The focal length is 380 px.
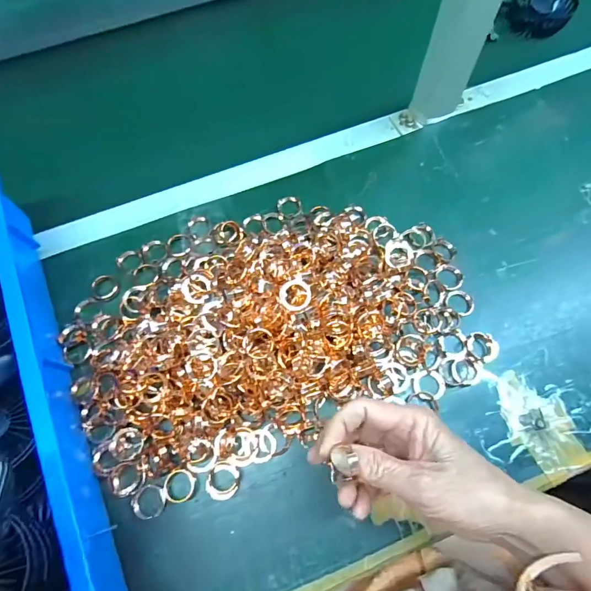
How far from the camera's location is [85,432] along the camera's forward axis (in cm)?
35.2

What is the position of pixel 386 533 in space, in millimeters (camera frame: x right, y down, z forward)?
(77, 201, 325)

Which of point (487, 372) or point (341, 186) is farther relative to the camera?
point (341, 186)

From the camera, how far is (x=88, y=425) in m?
0.351

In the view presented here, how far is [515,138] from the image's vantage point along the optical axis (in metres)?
0.470

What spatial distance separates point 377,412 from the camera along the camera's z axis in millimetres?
274

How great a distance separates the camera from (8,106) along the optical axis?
2.304 feet

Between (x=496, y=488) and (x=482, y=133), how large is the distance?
1.350 feet

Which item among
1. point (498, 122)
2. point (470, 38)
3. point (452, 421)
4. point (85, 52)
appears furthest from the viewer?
point (85, 52)

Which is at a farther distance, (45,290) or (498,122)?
(498,122)

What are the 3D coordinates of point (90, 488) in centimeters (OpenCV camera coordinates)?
(-17.7, 16.7, 33.1)

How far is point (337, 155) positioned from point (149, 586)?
1.553ft

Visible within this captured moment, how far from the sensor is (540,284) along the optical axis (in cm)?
40.8

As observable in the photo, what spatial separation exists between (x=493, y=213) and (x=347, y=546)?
369mm

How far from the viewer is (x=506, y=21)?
1.945 feet

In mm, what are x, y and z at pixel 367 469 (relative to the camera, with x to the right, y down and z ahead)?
(48, 117, 258)

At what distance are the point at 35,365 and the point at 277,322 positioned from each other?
0.650 ft

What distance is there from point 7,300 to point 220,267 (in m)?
0.184

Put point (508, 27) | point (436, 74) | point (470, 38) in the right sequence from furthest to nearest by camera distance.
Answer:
point (508, 27)
point (436, 74)
point (470, 38)

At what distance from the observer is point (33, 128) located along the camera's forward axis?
2.302 feet

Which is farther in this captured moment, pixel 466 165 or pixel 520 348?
pixel 466 165

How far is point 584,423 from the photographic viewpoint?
353 millimetres

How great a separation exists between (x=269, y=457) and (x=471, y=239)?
31.1 centimetres
